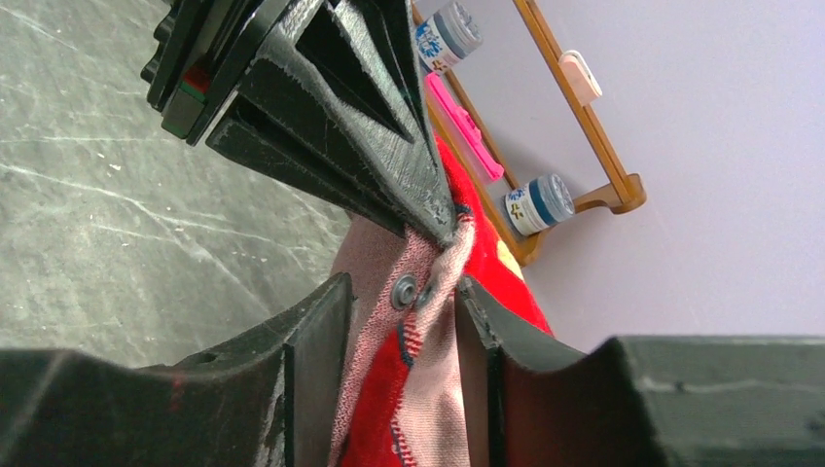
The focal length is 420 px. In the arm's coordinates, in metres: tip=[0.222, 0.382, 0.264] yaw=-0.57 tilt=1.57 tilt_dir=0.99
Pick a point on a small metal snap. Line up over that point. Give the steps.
Small metal snap: at (404, 291)
Spot straight below the gripper: (127, 419)
Offset right in the image ~ -0.011 m (as if seen from straight overhead; perspective puts the point's pixel right of the landing spot)
Offset up in the image ~ -0.013 m (as if seen from straight overhead; perspective puts the point's pixel above the landing spot)
Image right, in the arm's axes = (cos(yaw), sin(yaw)) = (cos(-0.57), sin(-0.57)) = (0.842, -0.540)
Image up, in the arm's axes = (-sin(yaw), cos(yaw)) = (0.540, 0.842)
Move = offset right * image right + offset up * image up = -0.011 * (0.842, -0.540) + (-0.013) * (0.540, 0.842) = (-0.016, -0.005) m
Goal = tip + move = (0.222, 0.382) + (-0.016, -0.005) = (0.206, 0.377) m
Distance to move = sqrt((-0.016)**2 + (-0.005)**2) = 0.017 m
Already lined up (within 0.02 m)? 0.017 < 0.02, so yes
